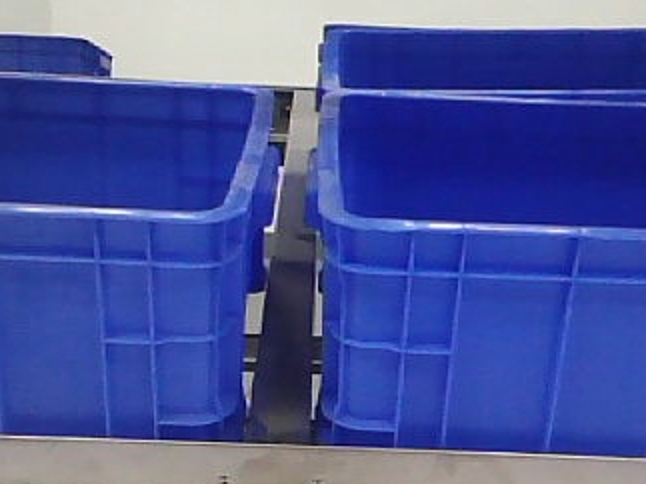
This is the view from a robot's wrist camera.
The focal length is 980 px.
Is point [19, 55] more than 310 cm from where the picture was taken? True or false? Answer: False
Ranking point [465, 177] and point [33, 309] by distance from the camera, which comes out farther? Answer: Point [465, 177]
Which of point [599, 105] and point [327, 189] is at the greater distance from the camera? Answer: Point [599, 105]
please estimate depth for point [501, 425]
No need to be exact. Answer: 58 cm
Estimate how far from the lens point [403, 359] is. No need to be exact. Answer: 57 cm
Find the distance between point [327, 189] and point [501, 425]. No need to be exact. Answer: 18 cm
